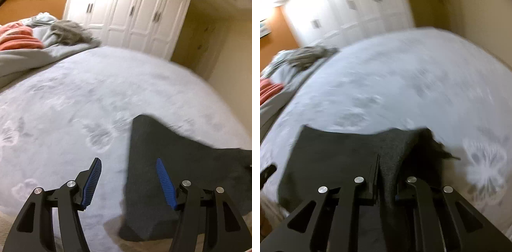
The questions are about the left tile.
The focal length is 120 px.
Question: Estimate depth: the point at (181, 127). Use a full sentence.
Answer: The camera is separated from the point at (181, 127) by 31.1 cm.

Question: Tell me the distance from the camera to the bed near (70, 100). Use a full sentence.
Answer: Relative to the camera, the bed near (70, 100) sits at a depth of 29.2 cm.

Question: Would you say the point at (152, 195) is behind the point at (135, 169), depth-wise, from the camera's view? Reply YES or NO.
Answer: NO

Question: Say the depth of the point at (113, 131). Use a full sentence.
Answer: From the look of it, the point at (113, 131) is 24.3 cm from the camera.

